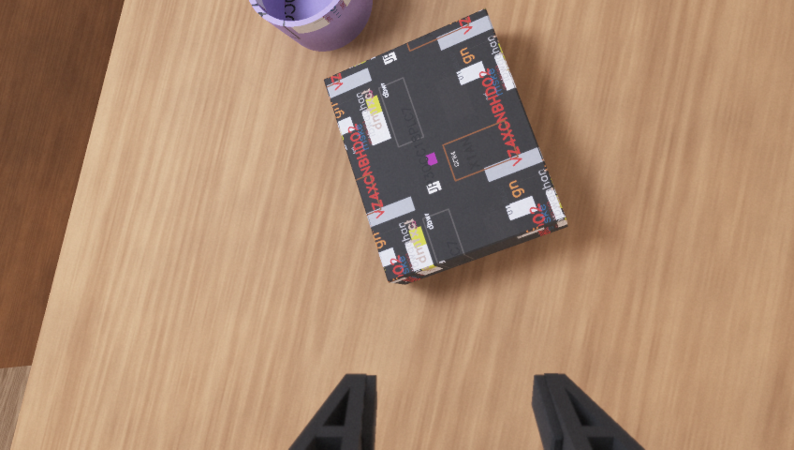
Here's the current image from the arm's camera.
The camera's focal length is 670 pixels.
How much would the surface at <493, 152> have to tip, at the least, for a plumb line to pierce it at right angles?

approx. 0°

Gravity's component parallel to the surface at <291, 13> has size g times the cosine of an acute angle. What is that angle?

approx. 90°

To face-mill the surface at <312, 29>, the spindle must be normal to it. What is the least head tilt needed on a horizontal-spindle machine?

approx. 4°

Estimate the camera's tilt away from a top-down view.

approx. 17°

